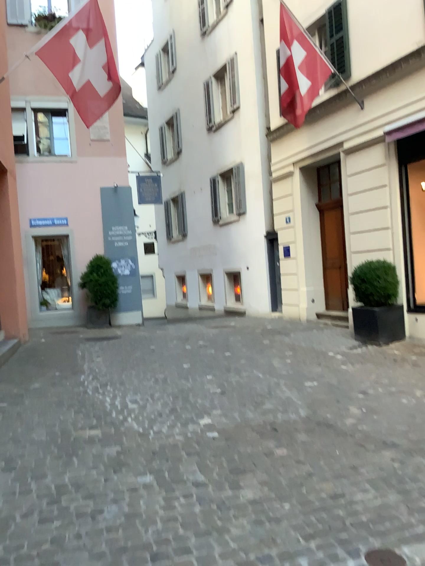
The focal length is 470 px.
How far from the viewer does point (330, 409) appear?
14.8ft

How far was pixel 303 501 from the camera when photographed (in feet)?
8.93

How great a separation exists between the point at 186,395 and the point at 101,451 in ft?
5.33

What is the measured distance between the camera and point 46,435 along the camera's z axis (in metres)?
3.79

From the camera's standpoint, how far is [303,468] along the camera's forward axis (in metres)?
3.18

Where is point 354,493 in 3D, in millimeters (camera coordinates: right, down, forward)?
(858, 1303, 2840)

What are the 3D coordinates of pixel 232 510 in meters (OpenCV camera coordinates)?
(0.12, 1.29, 2.60)

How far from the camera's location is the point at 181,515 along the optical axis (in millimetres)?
2539

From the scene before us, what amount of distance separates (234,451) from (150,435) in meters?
0.73

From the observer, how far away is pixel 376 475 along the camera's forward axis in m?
3.08

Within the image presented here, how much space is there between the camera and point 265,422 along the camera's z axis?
4145 mm

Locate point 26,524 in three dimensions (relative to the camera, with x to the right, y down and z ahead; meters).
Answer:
(-0.96, 1.28, 2.45)

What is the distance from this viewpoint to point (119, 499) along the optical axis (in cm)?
271

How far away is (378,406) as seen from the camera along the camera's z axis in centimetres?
455
